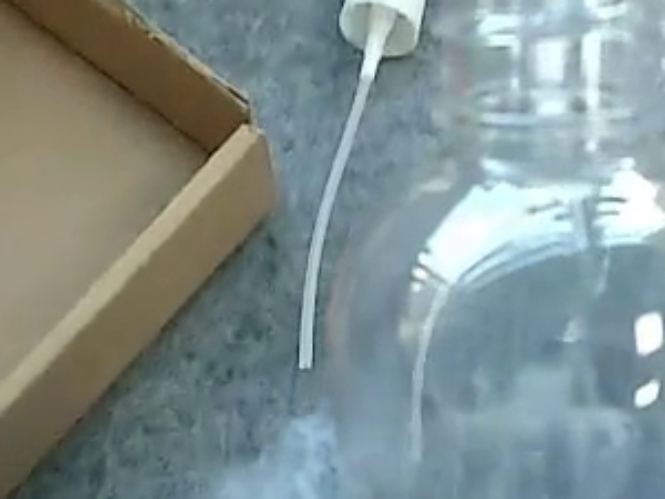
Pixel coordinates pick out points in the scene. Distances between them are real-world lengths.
pixel (318, 240) ↔ pixel (83, 307) distance - 6 cm
which nearer pixel (63, 302) or pixel (83, 307) - pixel (83, 307)
straight-line distance pixel (313, 125) to pixel (63, 302) - 8 cm
depth at pixel (377, 78) - 30 cm
true distance pixel (49, 127) to pixel (377, 78) - 9 cm
